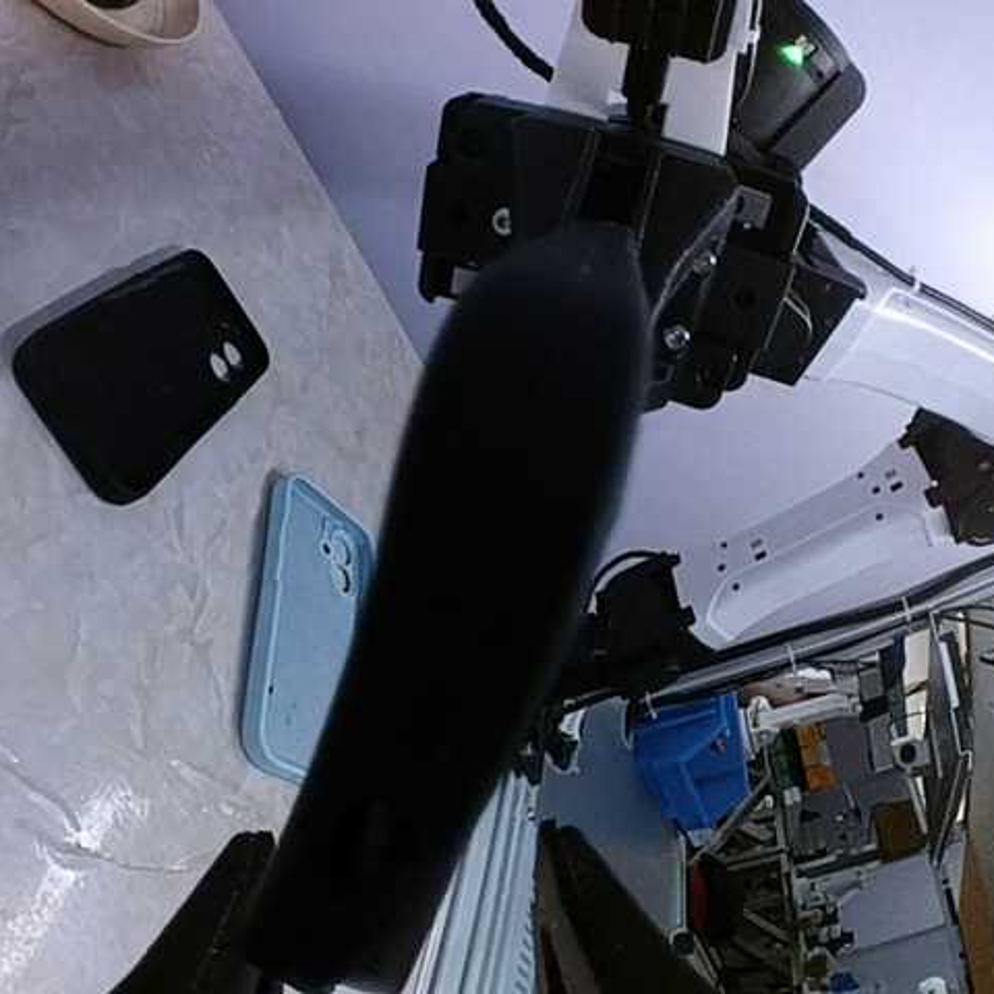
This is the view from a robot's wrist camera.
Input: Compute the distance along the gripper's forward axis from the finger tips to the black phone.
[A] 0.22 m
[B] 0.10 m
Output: A
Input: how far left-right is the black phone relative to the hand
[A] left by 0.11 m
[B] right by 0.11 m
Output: A
